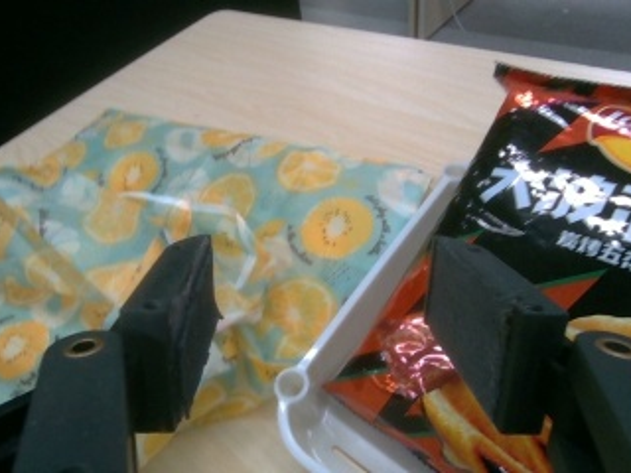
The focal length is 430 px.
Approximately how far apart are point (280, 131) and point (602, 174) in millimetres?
270

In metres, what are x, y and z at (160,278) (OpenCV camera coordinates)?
(-0.029, 0.008, 0.078)

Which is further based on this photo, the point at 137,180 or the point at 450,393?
the point at 137,180

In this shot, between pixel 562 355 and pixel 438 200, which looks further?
pixel 438 200

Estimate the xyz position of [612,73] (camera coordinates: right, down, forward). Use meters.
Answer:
(0.245, -0.135, 0.374)

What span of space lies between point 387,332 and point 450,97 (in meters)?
0.27

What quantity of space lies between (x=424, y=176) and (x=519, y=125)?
0.354ft

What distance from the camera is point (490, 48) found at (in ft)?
5.46

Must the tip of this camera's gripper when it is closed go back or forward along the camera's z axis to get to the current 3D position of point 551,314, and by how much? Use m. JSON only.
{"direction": "back", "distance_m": 0.042}

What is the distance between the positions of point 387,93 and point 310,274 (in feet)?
0.71

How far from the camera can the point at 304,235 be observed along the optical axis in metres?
0.29

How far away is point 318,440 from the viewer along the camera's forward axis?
0.20 metres

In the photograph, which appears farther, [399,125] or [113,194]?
[399,125]

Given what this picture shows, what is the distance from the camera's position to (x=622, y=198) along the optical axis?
17.0cm

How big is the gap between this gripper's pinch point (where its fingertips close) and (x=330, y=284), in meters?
0.16

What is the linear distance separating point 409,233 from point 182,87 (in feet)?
1.15

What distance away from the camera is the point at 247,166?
339 mm

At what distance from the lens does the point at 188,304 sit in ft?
0.24

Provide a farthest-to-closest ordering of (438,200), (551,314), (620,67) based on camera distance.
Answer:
(620,67) > (438,200) > (551,314)

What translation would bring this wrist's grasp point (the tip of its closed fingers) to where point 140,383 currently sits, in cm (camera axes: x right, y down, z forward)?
(-2.8, 1.8, -4.5)

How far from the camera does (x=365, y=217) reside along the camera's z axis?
0.29 meters

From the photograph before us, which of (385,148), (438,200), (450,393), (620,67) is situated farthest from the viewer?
(620,67)

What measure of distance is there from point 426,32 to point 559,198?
5.919 ft

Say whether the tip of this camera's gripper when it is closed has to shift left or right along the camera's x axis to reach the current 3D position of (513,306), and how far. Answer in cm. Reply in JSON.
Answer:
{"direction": "right", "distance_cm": 3.2}

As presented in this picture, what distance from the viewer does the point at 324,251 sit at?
0.28m

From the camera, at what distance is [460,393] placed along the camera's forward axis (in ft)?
0.57

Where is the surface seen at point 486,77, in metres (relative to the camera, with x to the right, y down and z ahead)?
(0.154, -0.144, 0.400)
